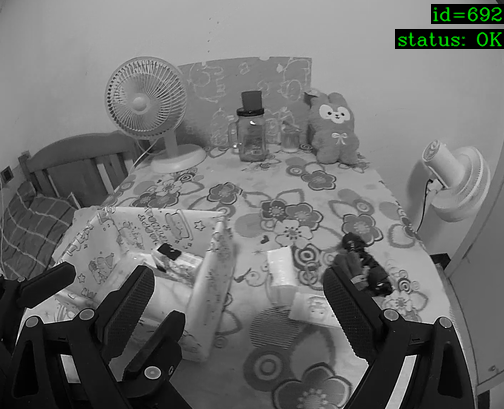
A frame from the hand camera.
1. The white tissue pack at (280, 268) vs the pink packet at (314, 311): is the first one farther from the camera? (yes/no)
yes
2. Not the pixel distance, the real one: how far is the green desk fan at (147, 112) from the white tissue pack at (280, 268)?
16.8 inches
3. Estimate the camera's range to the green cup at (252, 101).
19.7 inches
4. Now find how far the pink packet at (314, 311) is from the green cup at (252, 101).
18.5 inches
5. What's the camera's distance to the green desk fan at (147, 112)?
16.8 inches
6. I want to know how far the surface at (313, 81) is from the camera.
22.4 inches
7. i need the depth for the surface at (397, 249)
12.2 inches
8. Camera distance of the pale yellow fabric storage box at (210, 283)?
7.6 inches
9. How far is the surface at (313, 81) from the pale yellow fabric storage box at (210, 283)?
24.6 inches
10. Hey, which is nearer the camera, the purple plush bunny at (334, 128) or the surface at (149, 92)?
the surface at (149, 92)
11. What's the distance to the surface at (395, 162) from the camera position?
27.1 inches
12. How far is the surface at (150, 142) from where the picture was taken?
28.2 inches
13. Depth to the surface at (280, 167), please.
21.8 inches
